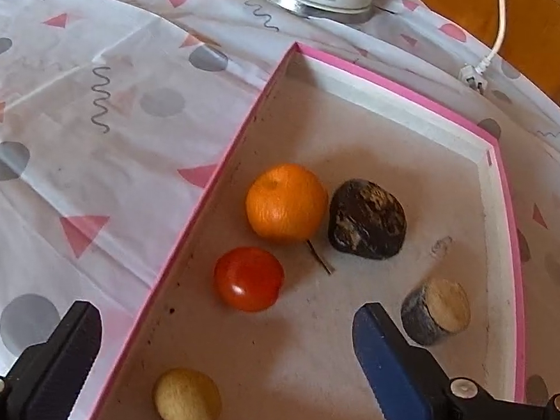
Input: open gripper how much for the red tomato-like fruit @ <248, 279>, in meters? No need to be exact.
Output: Roughly 0.03 m.
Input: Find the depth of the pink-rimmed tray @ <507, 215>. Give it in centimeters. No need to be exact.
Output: Roughly 22 cm.
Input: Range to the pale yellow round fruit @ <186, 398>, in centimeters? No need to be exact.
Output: Roughly 13 cm.
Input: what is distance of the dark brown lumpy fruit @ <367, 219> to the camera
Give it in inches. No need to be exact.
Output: Roughly 8 in.
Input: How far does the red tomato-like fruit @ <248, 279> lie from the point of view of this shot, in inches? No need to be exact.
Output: Roughly 6 in.
